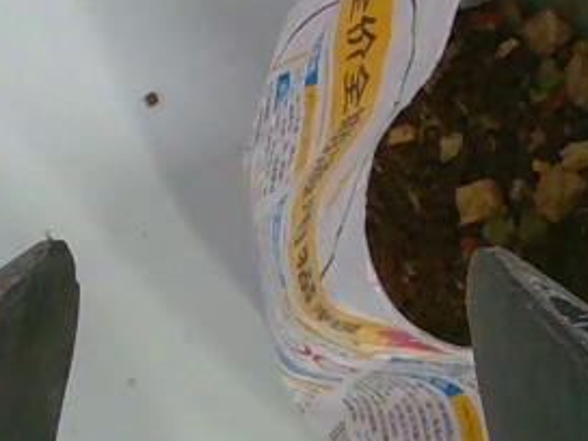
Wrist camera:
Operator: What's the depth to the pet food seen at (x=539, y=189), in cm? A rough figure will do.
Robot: Estimated at 42 centimeters.
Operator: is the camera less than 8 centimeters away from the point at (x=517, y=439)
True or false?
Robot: False
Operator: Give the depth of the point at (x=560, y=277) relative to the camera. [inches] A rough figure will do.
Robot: Somewhere near 16 inches.
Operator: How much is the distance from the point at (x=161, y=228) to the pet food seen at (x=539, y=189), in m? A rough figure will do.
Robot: ~0.23 meters
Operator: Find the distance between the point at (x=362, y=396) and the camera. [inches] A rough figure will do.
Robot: It's roughly 15 inches from the lens.
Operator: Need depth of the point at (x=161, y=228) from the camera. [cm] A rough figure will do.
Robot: That's 56 centimeters.
